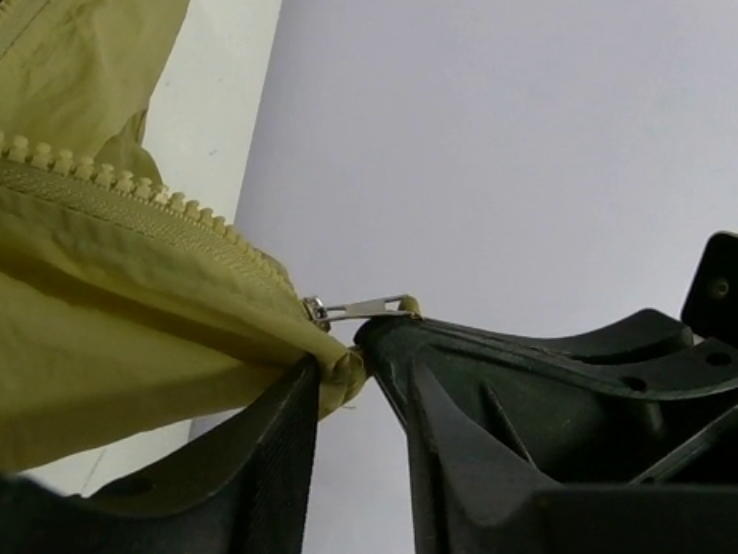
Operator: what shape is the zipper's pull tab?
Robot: It's a long, narrow metal tab with an opening near its far end.
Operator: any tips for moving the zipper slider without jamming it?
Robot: Keep the fabric taut near the slider and pull the tab gently along the line of the teeth.
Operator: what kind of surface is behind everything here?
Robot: plain, pale grey-white surface
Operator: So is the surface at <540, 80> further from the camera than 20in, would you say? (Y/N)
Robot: Y
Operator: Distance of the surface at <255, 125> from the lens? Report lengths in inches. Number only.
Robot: 27.4
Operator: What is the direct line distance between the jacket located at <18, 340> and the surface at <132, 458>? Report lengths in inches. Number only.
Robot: 16.1
